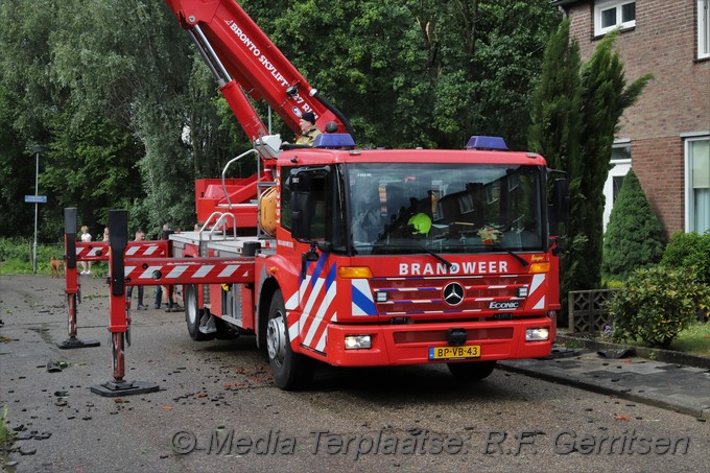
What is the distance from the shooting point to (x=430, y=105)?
27109 mm

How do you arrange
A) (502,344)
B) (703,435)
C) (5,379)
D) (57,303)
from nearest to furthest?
(703,435) < (502,344) < (5,379) < (57,303)

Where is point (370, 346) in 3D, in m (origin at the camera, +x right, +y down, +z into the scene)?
(0.14, 1.04, 9.12)

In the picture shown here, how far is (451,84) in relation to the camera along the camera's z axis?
2684 centimetres

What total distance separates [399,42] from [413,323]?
720 inches

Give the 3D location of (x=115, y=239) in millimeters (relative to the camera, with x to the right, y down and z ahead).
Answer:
(-2542, 33, 10250)

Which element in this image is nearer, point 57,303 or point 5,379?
point 5,379

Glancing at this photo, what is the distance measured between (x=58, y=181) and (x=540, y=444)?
46346 mm

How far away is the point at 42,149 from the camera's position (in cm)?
4234

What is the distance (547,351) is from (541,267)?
83cm

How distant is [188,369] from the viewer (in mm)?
12031

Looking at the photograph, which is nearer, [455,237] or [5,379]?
[455,237]

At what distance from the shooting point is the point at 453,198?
9445mm

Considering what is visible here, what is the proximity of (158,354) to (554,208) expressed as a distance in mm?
6097

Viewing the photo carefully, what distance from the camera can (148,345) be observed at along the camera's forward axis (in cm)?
1448

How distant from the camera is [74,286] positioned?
47.3ft

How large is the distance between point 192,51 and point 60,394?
26948mm

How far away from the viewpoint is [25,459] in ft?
24.5

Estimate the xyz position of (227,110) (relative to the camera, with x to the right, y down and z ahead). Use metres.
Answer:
(-3.65, -3.60, 27.55)

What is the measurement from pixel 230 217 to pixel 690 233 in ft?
27.6

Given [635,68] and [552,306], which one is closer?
[552,306]

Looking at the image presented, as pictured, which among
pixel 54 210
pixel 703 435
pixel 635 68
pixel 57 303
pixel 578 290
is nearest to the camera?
pixel 703 435

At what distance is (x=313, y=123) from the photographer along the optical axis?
13.0 metres
